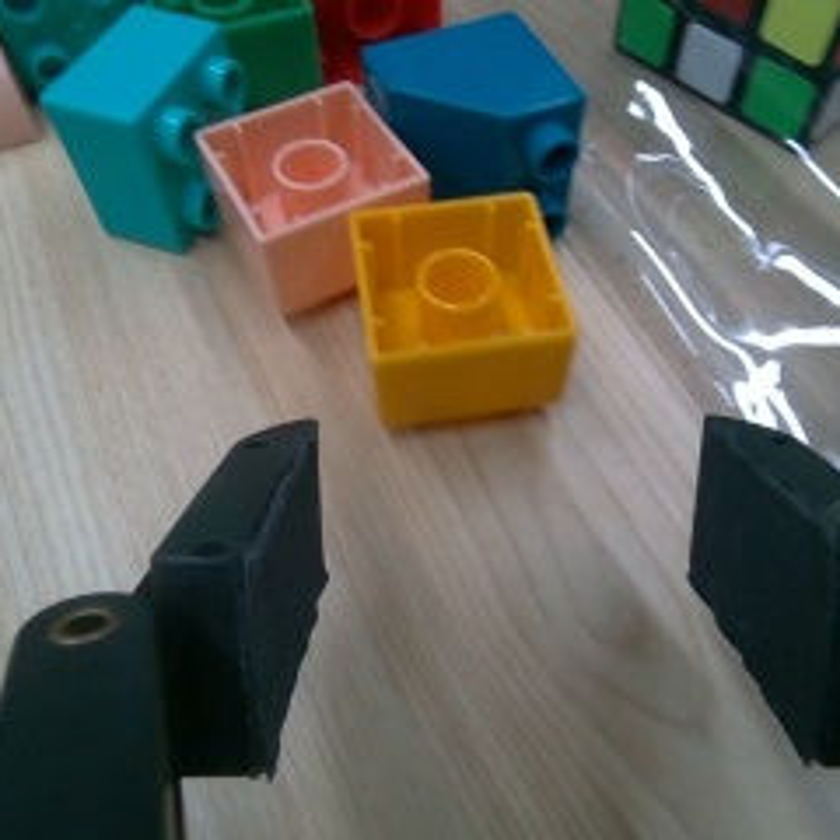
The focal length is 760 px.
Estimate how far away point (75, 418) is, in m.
0.133
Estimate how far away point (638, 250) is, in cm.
15.5
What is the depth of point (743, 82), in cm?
16.8
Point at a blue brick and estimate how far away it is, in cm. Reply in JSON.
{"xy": [152, 85], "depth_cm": 13.3}
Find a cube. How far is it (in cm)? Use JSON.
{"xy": [467, 306], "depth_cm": 10.9}
